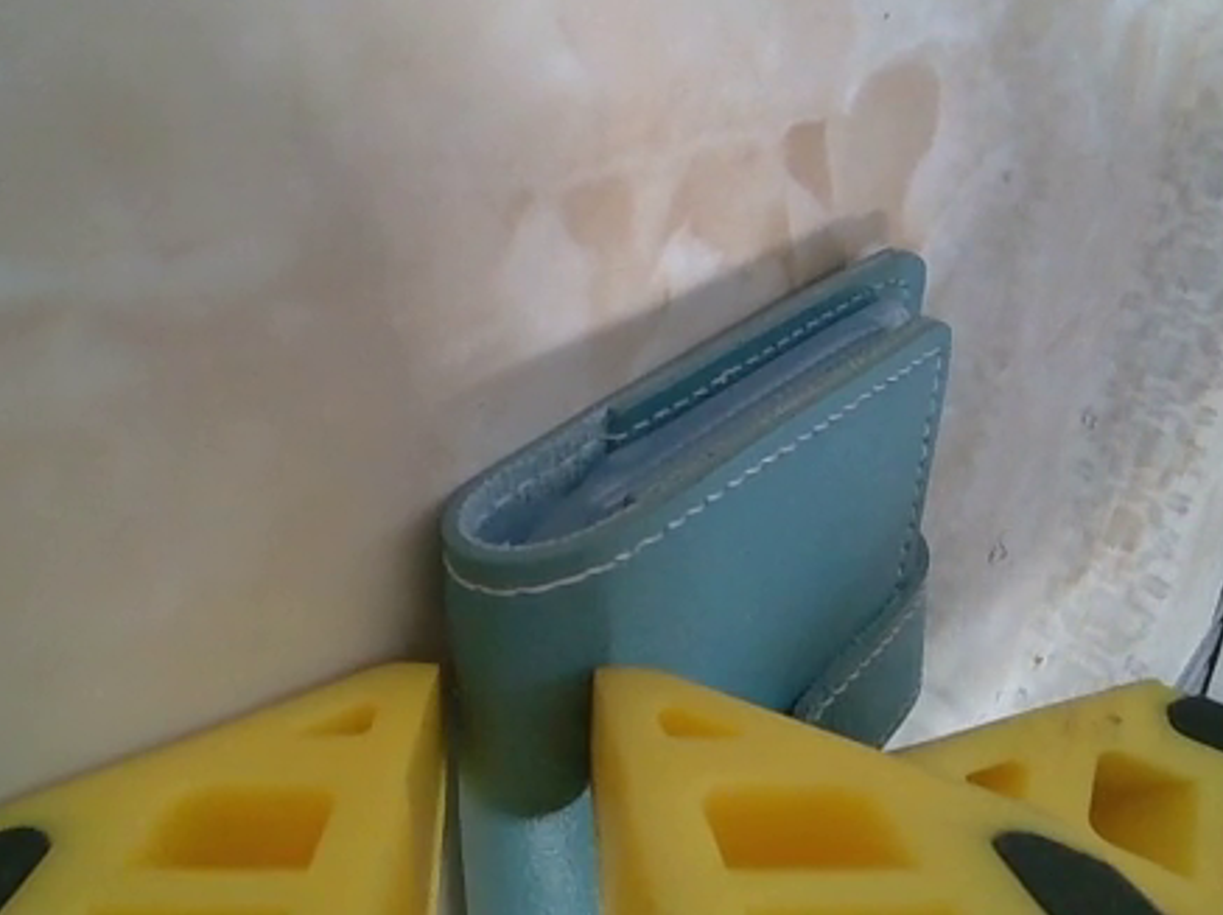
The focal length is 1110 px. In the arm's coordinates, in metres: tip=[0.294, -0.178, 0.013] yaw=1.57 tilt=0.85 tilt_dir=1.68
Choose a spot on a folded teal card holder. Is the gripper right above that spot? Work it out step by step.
Folded teal card holder: at (754, 502)
Going straight down, the gripper lands at: (517, 716)
Gap right in the image ≈ 0.024 m
Gap up in the image ≈ 0.013 m
Image right, in the arm's axes = (cos(yaw), sin(yaw)) = (cos(1.57), sin(1.57)) = (0.001, 1.000)
Image up, in the arm's axes = (-sin(yaw), cos(yaw)) = (-1.000, 0.001)
Move = gap right × image right + gap up × image up = 0.024 × (0.001, 1.000) + 0.013 × (-1.000, 0.001) = (-0.013, 0.024) m
Goal = tip + move = (0.294, -0.178) + (-0.013, 0.024) = (0.281, -0.154) m
Length of the move = √((-0.013)² + 0.024²) = 0.027 m
Lined up (within 0.02 m)? 0.027 ≥ 0.02, so no
